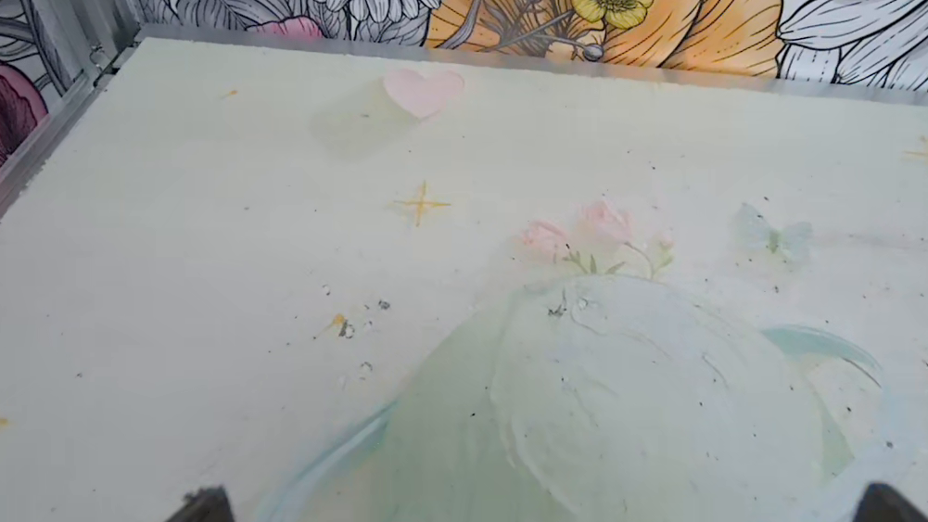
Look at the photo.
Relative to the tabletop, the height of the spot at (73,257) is zero inches.
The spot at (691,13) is one inch above the tabletop.
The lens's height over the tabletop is ten inches.
